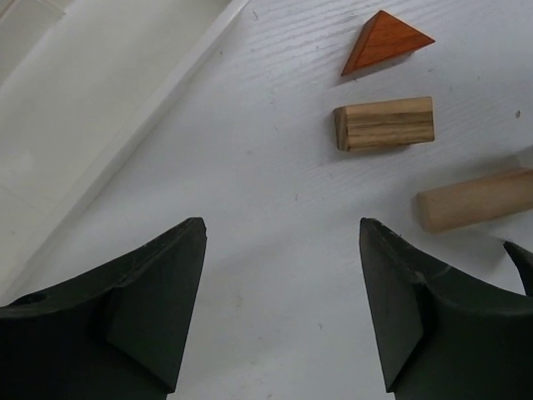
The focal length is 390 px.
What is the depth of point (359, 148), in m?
0.252
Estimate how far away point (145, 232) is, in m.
0.266
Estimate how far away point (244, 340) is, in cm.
28.7
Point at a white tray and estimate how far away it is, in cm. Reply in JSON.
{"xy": [100, 76], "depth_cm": 24.6}
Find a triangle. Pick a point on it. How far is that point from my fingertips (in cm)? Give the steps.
Where the fingertips would meet: at (279, 226), depth ≈ 14.9 cm
Triangle: at (388, 38), depth ≈ 24.4 cm
Forward = object depth - fingertip depth = 24.4 - 14.9 = 9.5 cm
Right of the fingertips ≈ 6.5 cm
Down from the fingertips ≈ -10.8 cm
Straight-line distance = sqrt(forward^2 + right^2 + down^2) = sqrt(9.5^2 + 6.5^2 + (-10.8)^2) = 15.8 cm
